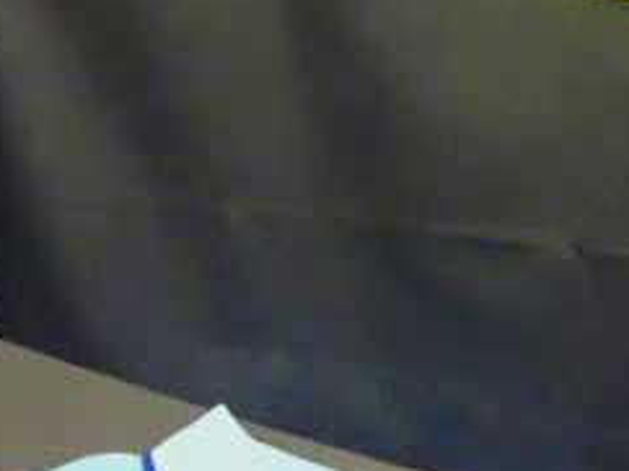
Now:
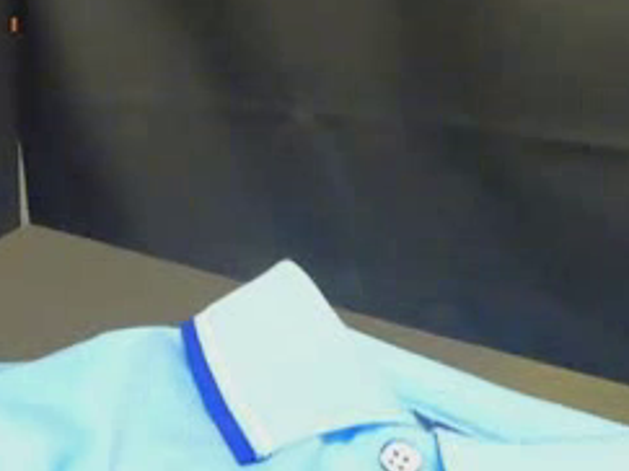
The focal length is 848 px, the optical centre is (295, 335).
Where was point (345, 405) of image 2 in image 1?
out of view
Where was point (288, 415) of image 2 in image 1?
out of view
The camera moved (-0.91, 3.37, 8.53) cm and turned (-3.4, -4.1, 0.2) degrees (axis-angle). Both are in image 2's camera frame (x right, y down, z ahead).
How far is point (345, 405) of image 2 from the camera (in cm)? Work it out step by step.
Match in image 1: out of view, so can't triangulate
Depth by eye: about 21.2 cm
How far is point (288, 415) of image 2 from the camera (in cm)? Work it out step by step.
Match in image 1: out of view, so can't triangulate
Depth by eye: about 20.7 cm
